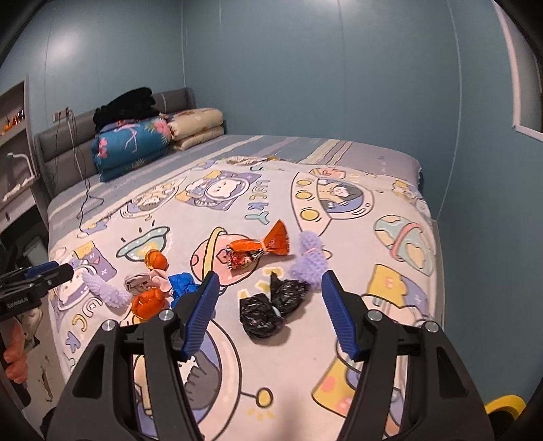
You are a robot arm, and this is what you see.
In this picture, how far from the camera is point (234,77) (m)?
about 1.632 m
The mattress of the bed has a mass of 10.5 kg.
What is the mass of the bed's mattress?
The mattress of the bed has a mass of 10.5 kg.
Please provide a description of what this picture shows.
The picture shows a bedroom with a bed covered by a cartoon-patterned sheet, on which several small crumpled fabric items in various colours are scattered, with pillows at the far end and black gripper fingers in the foreground.
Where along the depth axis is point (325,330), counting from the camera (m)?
about 0.248 m
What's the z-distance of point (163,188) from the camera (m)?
about 0.755 m
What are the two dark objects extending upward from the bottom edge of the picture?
They are the black fingers of a gripper.
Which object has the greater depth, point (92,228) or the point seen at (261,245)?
point (92,228)
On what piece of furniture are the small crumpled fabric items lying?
On the bed.
